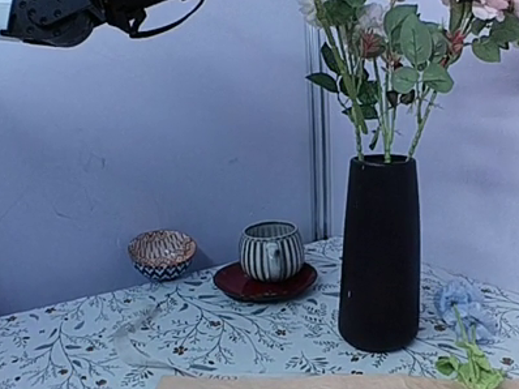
Which of the striped cup at (x=273, y=256) or the black vase at (x=382, y=243) would come nearer the other if slid rightward in the camera's view?

the striped cup

Tap the black vase at (x=382, y=243) on its right side, camera view. Does the black vase at (x=382, y=243) end up farther or closer, relative to the striped cup at (x=273, y=256)?

closer

If the camera had to face the small patterned bowl at (x=176, y=248) squarely, which way would it rotate, right or left?

left

If a grasp were aimed at the exact centre of this view, on which side of the small patterned bowl at (x=176, y=248) would the gripper close, right or left?

right

